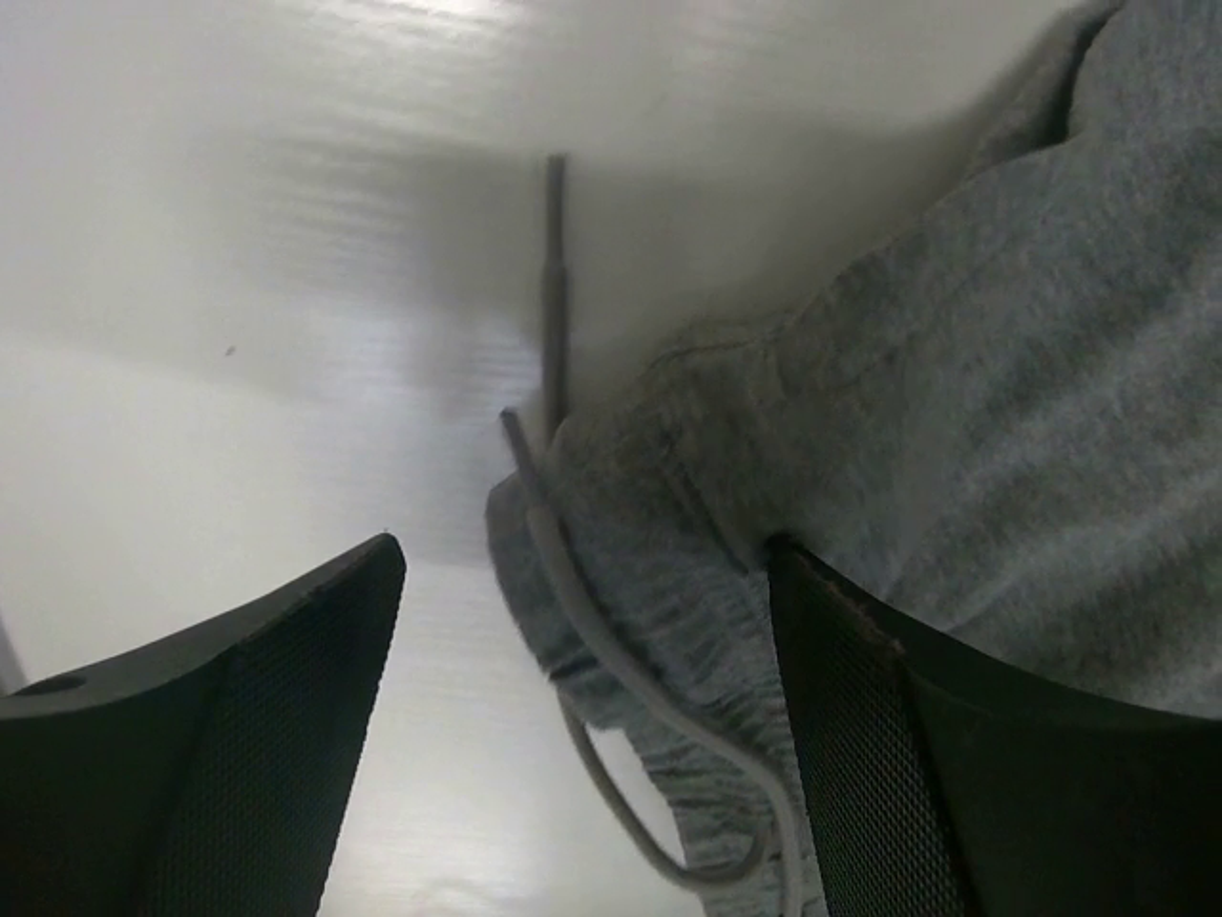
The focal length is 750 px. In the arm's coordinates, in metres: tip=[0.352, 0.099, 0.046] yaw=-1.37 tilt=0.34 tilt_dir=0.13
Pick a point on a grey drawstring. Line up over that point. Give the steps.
Grey drawstring: at (569, 591)
Going straight down, the gripper lands at: (580, 532)
Offset right in the picture ≈ -0.002 m
Offset up in the picture ≈ -0.012 m
Picture right, in the arm's axes = (cos(yaw), sin(yaw)) = (cos(-1.37), sin(-1.37)) = (0.199, -0.980)
Picture up, in the arm's axes = (-sin(yaw), cos(yaw)) = (0.980, 0.199)
Move = offset right * picture right + offset up * picture up = -0.002 * (0.199, -0.980) + (-0.012) * (0.980, 0.199) = (-0.012, 0.000) m
New position = tip + move = (0.352, 0.099) + (-0.012, 0.000) = (0.340, 0.099) m
Length of the move = sqrt((-0.012)^2 + 0.000^2) = 0.012 m
Already lined up (within 0.02 m)? 0.012 < 0.02, so yes
